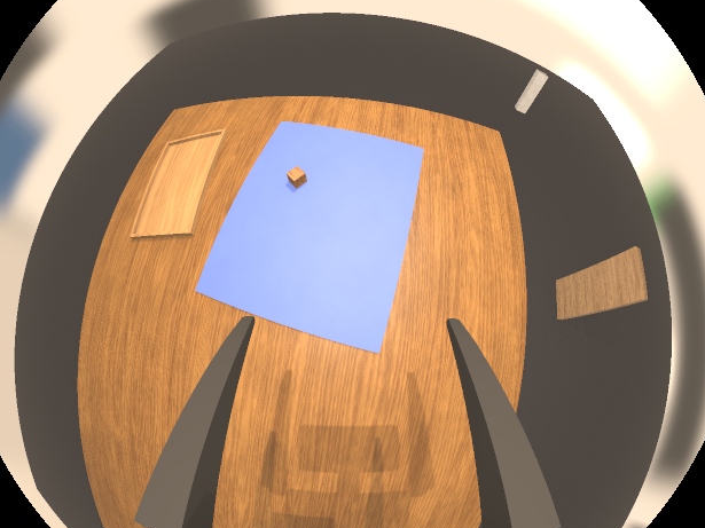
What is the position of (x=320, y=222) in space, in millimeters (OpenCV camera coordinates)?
(-46, -60, 350)

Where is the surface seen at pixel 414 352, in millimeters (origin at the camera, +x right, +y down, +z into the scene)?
(81, 115, 301)

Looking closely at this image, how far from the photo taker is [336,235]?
1.130ft

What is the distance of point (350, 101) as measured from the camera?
0.443m

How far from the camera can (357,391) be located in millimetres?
285

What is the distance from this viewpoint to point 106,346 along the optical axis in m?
0.276

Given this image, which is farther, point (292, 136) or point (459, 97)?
point (459, 97)

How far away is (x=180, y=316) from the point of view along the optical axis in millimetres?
304

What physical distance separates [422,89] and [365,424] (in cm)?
241.5

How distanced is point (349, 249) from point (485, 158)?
0.334 m

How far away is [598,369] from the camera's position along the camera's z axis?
1.072 meters

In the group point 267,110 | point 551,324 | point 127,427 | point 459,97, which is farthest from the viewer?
point 459,97

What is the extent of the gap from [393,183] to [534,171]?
1.972 metres

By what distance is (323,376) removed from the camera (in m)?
0.290

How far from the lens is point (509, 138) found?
1.650 meters

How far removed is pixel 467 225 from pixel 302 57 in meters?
2.768

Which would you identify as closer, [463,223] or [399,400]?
[399,400]
